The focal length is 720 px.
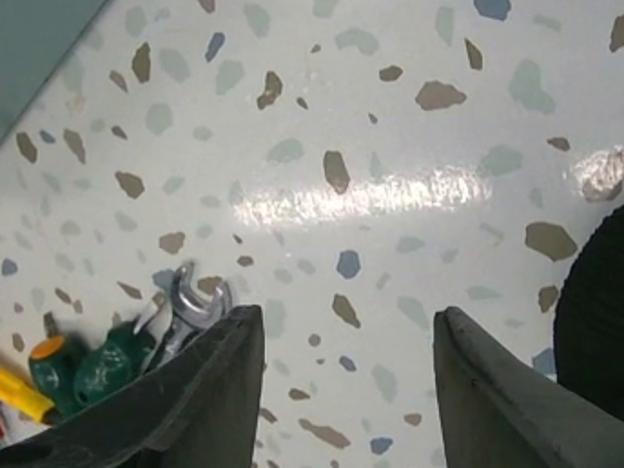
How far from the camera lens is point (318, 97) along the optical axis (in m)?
0.313

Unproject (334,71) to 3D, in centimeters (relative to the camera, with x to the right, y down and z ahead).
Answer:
(1.0, -6.9, 30.5)

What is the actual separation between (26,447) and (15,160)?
0.390 m

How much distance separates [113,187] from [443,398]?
0.989 ft

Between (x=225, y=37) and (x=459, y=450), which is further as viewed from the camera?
(x=225, y=37)

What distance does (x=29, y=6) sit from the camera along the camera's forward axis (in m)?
0.302

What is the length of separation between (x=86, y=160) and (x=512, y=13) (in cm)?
24.8

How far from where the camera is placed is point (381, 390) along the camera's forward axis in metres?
0.360

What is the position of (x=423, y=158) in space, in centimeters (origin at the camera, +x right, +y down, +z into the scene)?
(4.7, -3.2, 29.9)

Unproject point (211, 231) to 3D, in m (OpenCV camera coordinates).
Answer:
(-0.052, -0.001, 0.376)

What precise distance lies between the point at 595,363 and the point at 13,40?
28.0 centimetres

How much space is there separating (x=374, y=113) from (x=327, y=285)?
0.093 meters

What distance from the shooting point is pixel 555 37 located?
0.254 metres

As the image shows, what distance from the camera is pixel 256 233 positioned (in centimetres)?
36.1

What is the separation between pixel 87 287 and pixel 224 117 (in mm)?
165

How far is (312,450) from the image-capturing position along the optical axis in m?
0.402

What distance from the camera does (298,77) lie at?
31.4 cm

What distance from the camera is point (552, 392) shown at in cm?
9.3

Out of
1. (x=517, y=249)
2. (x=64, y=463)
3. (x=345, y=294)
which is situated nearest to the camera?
(x=64, y=463)

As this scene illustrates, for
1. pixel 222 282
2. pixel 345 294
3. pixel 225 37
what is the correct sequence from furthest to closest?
pixel 222 282
pixel 345 294
pixel 225 37

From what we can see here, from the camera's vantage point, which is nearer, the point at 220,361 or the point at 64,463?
the point at 64,463

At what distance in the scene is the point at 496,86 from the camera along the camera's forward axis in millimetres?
272
